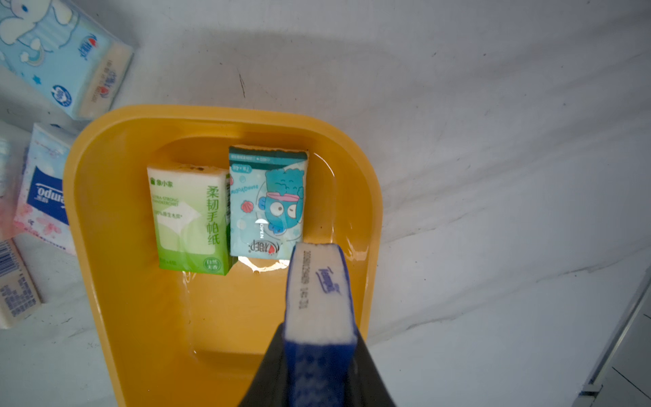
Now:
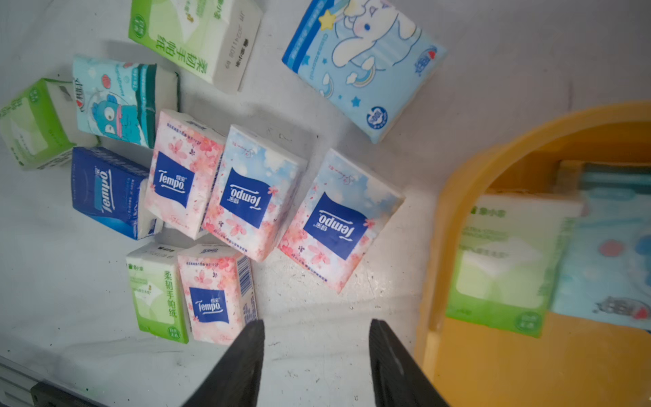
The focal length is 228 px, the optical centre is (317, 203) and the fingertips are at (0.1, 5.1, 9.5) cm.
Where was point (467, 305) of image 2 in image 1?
[171, 257]
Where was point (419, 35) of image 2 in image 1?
[76, 23]
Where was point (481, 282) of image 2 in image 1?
[173, 238]
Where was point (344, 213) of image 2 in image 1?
[58, 184]
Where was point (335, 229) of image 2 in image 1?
[56, 200]
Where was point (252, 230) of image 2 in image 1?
out of view
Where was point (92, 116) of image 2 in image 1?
out of view
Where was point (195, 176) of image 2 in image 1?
out of view
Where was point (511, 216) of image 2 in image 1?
[176, 186]
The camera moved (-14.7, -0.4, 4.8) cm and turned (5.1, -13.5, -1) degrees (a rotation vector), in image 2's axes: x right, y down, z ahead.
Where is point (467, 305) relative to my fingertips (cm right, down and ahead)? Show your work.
Same point in image 1: (171, 257)
Lens distortion: small
Corrected for the turn = (171, 257) rotated by (-5.1, 13.5, 1) degrees = (235, 270)
Parallax in x = 235 − 467 = -232 px
Pixels from centre = 235 − 317 = -82 px
Depth = (focal length × move right − pixels from centre × move ahead) ÷ parallax = (228 × (-14.7) − (-82) × 4.8) ÷ (-232) = (-3351.6 − (-393.6)) ÷ (-232) = -2958 ÷ (-232) = 12.8 cm
Right of the camera ≈ 8.4 cm
Down from the camera ≈ 5.4 cm
Offset = (right, down, depth) − fingertips = (8.4, 5.4, 12.8) − (0.1, 5.1, 9.5) = (8.3, 0.3, 3.3) cm
Would closing now pinch that exact spot? no
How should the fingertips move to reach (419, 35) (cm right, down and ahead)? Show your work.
Same point in image 1: (76, 23)
Lens distortion: small
Corrected for the turn = (76, 23) rotated by (-5.1, 13.5, 1) degrees = (180, 78)
Parallax in x = 180 − 419 = -239 px
Pixels from centre = 180 − 317 = -137 px
Depth = (focal length × move right − pixels from centre × move ahead) ÷ parallax = (228 × (-14.7) − (-137) × 4.8) ÷ (-239) = (-3351.6 − (-657.6)) ÷ (-239) = -2694 ÷ (-239) = 11.3 cm
Right of the camera ≈ 5.1 cm
Down from the camera ≈ -7.8 cm
Offset = (right, down, depth) − fingertips = (5.1, -7.8, 11.3) − (0.1, 5.1, 9.5) = (5.0, -12.9, 1.8) cm
Would closing now pinch that exact spot? no
